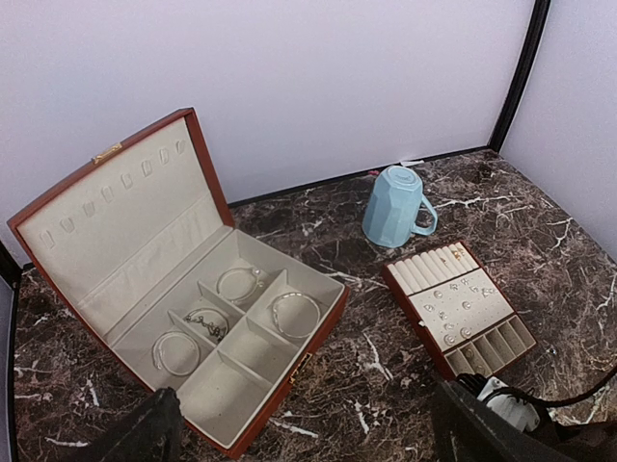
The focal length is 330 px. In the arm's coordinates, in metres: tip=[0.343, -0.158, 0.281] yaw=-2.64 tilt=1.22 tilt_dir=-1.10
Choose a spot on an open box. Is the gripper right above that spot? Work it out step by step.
Open box: at (116, 221)
Spot straight below the gripper: below the image
Offset right in the image ~ -0.185 m
Offset up in the image ~ 0.202 m
Image right, in the arm's axes = (cos(yaw), sin(yaw)) = (cos(-2.64), sin(-2.64)) = (-0.877, -0.481)
Image up, in the arm's axes = (-sin(yaw), cos(yaw)) = (0.481, -0.877)
Move = offset right * image right + offset up * image up = -0.185 * (-0.877, -0.481) + 0.202 * (0.481, -0.877) = (0.259, -0.088) m
Goal = tip + move = (0.343, -0.158) + (0.259, -0.088) = (0.602, -0.246) m
Distance to move = sqrt(0.259**2 + (-0.088)**2) = 0.274 m
Lined up (within 0.02 m)? 0.274 >= 0.02, so no
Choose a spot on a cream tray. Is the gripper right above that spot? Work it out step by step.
Cream tray: at (493, 346)
Spot straight below the gripper: below the image
Offset right in the image ~ 0.266 m
Offset up in the image ~ 0.130 m
Image right, in the arm's axes = (cos(yaw), sin(yaw)) = (cos(-2.64), sin(-2.64)) = (-0.877, -0.481)
Image up, in the arm's axes = (-sin(yaw), cos(yaw)) = (0.481, -0.877)
Move = offset right * image right + offset up * image up = 0.266 * (-0.877, -0.481) + 0.130 * (0.481, -0.877) = (-0.171, -0.242) m
Goal = tip + move = (0.343, -0.158) + (-0.171, -0.242) = (0.172, -0.400) m
Distance to move = sqrt((-0.171)**2 + (-0.242)**2) = 0.296 m
Lined up (within 0.02 m)? 0.296 >= 0.02, so no
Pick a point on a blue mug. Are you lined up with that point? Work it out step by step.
Blue mug: at (393, 203)
Spot straight below the gripper: below the image
Offset right in the image ~ 0.143 m
Offset up in the image ~ 0.325 m
Image right, in the arm's axes = (cos(yaw), sin(yaw)) = (cos(-2.64), sin(-2.64)) = (-0.877, -0.481)
Image up, in the arm's axes = (-sin(yaw), cos(yaw)) = (0.481, -0.877)
Move = offset right * image right + offset up * image up = 0.143 * (-0.877, -0.481) + 0.325 * (0.481, -0.877) = (0.031, -0.354) m
Goal = tip + move = (0.343, -0.158) + (0.031, -0.354) = (0.374, -0.512) m
Distance to move = sqrt(0.031**2 + (-0.354)**2) = 0.355 m
Lined up (within 0.02 m)? 0.355 >= 0.02, so no
